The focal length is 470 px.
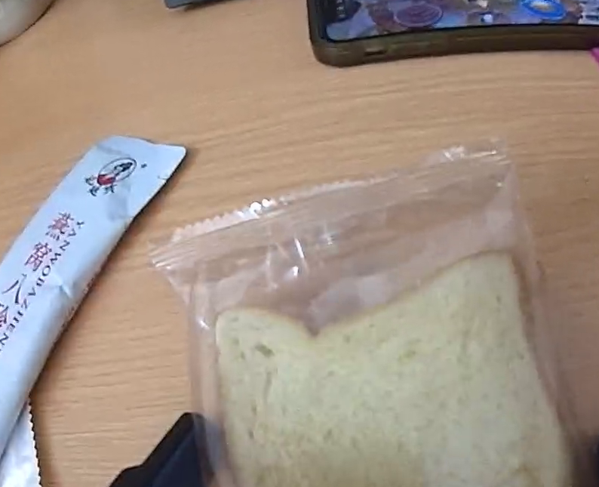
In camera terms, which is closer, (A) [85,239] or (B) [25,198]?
(A) [85,239]

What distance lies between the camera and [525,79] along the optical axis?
16.4 cm

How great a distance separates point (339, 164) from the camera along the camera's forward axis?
0.155 m

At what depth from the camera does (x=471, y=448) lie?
0.277ft

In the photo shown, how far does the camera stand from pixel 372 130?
6.34 inches

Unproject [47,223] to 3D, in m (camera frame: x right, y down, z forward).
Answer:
(-0.097, -0.010, 0.158)

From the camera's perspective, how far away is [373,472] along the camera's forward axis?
0.287 feet

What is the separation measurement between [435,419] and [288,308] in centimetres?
4.5

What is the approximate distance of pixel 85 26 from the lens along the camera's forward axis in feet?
0.883

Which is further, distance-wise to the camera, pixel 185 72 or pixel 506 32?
pixel 185 72

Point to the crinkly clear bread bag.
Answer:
(403, 451)

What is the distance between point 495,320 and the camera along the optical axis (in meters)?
0.097

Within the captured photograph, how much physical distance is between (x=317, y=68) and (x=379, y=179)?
7.0 cm

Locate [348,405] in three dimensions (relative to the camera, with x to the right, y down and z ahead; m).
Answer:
(0.010, 0.035, 0.096)

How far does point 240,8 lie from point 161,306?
17.0 cm

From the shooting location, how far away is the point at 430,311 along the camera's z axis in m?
0.103

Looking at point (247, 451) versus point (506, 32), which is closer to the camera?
point (247, 451)

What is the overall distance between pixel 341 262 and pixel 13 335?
0.112 m
